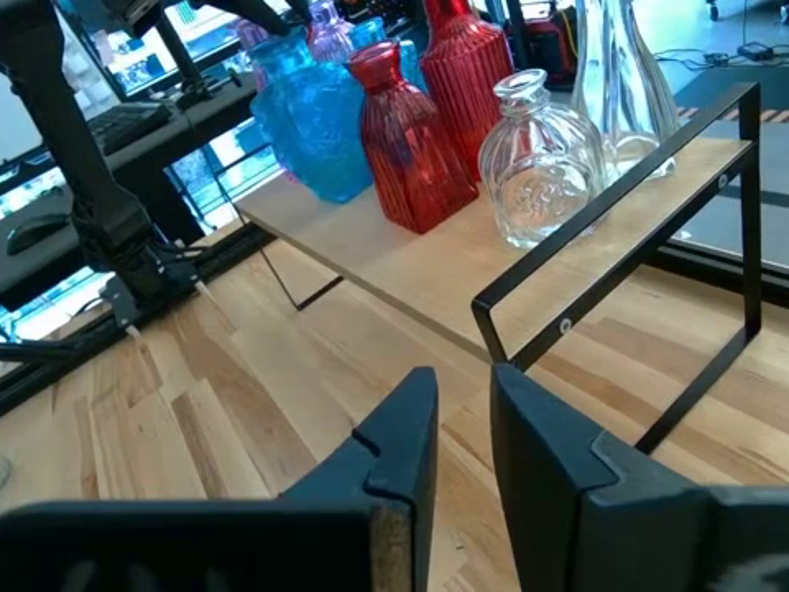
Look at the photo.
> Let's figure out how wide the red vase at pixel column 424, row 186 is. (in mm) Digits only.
52
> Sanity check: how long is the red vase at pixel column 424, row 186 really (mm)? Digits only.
113
